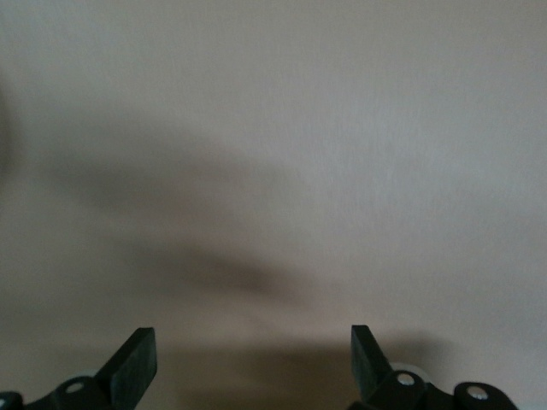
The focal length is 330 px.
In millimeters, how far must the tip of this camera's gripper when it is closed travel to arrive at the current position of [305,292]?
67

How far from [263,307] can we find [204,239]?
61mm

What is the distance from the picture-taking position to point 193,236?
21.3 cm

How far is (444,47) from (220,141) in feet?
0.494

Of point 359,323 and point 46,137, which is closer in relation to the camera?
point 46,137

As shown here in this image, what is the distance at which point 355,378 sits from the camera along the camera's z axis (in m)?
0.142

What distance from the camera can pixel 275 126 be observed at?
0.671 feet

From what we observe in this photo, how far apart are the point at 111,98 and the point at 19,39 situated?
0.188 feet

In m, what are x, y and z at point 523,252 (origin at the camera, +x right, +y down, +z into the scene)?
(0.173, 0.031, 0.229)

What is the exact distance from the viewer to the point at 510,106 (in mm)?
211

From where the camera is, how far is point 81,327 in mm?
218

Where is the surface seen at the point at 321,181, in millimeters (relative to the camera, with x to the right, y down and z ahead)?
(29, -17, 212)

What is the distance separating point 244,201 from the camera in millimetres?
211

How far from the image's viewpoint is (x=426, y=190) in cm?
21.7

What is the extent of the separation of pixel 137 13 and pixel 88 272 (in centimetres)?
16.1

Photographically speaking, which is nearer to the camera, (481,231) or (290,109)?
(290,109)

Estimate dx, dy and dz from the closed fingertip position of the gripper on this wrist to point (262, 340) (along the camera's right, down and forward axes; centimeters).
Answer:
(0.1, 2.9, 6.4)

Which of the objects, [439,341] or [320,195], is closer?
[320,195]

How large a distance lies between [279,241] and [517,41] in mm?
195

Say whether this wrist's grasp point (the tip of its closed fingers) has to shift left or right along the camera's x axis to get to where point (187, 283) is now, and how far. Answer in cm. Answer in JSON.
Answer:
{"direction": "left", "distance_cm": 4.8}

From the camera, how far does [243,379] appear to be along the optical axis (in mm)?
232

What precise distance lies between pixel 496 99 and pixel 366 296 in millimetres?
154

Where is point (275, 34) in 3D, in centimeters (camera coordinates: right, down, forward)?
(0.0, -10.3, 19.6)

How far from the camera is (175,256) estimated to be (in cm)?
21.4

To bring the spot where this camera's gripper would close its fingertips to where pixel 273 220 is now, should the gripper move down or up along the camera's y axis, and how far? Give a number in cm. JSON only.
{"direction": "up", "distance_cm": 5.4}
